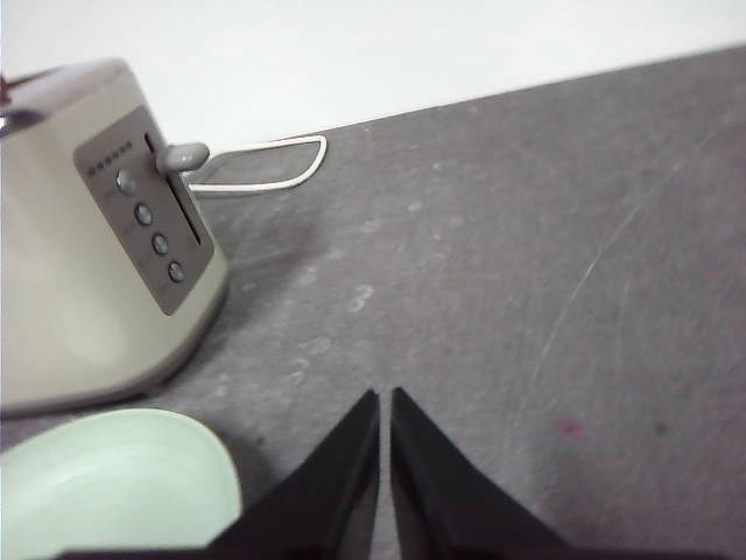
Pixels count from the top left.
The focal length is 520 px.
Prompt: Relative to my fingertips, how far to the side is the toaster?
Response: About 5.9 in left.

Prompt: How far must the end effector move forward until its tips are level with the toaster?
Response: 6.8 in ahead.

